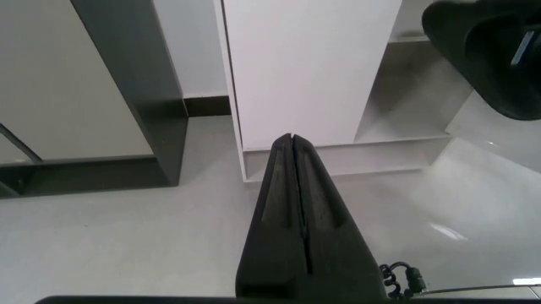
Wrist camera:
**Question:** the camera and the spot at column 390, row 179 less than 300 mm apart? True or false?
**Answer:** False.

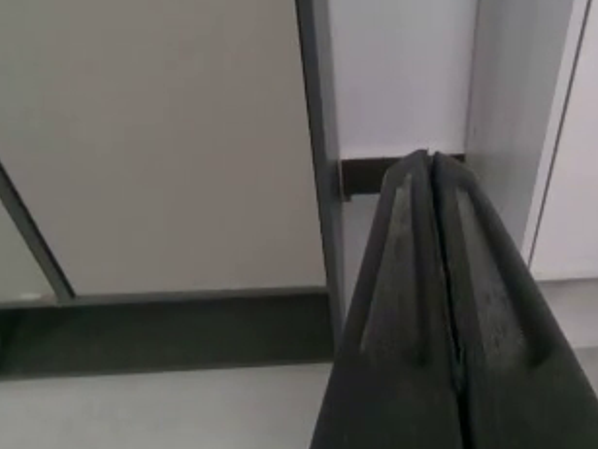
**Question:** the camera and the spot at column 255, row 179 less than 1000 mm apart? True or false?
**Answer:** True.

